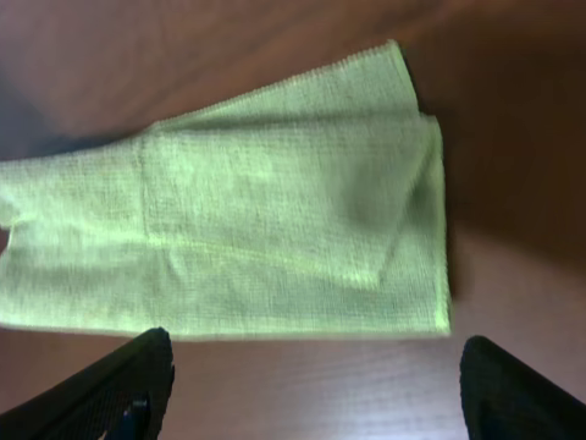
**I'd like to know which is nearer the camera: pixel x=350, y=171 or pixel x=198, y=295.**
pixel x=350, y=171

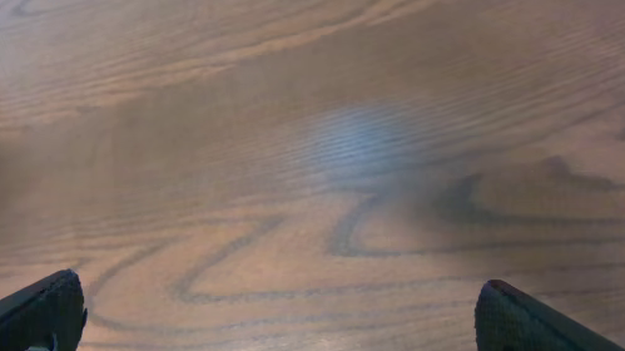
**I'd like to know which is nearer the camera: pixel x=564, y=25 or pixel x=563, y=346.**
pixel x=563, y=346

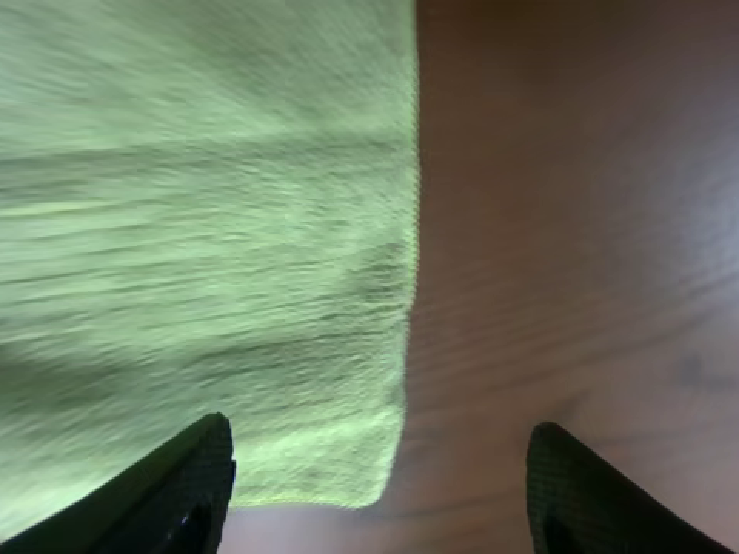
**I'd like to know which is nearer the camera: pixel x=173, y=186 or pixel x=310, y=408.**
pixel x=173, y=186

